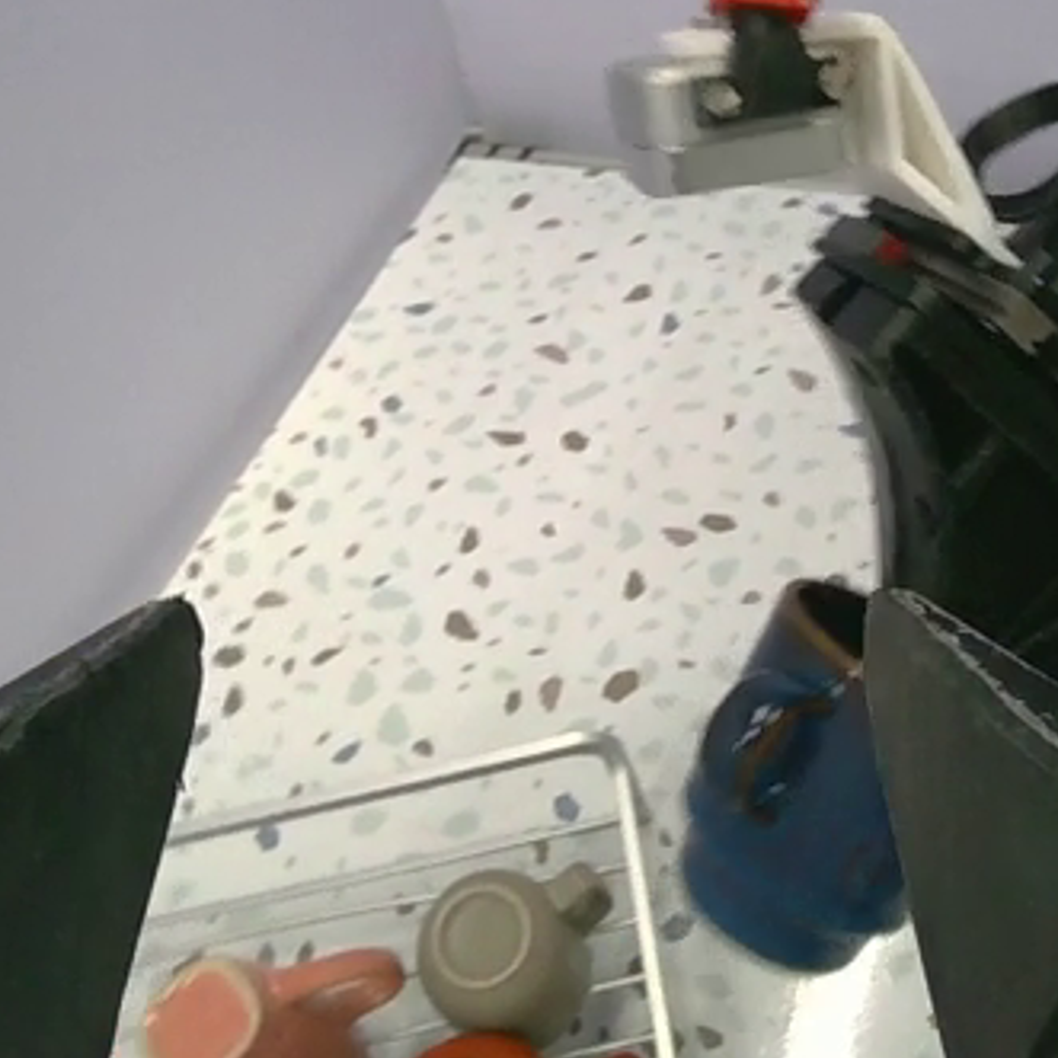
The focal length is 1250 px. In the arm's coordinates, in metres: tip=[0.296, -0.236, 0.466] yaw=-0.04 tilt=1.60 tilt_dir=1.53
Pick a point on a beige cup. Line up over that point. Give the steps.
Beige cup: pixel (506, 934)
Spot straight below the gripper: below the image
Error right in the image ≈ -0.107 m
Error up in the image ≈ 0.098 m
Image right, in the arm's axes = (cos(yaw), sin(yaw)) = (cos(-0.04), sin(-0.04)) = (0.999, -0.040)
Image up, in the arm's axes = (-sin(yaw), cos(yaw)) = (0.040, 0.999)
Move = error right · image right + error up · image up = -0.107 · (0.999, -0.040) + 0.098 · (0.040, 0.999) = (-0.103, 0.102) m
New position = tip + move = (0.296, -0.236) + (-0.103, 0.102) = (0.193, -0.134) m
Length of the move = √((-0.103)² + 0.102²) = 0.145 m
Lined up to begin with (within 0.02 m)? 0.145 ≥ 0.02, so no
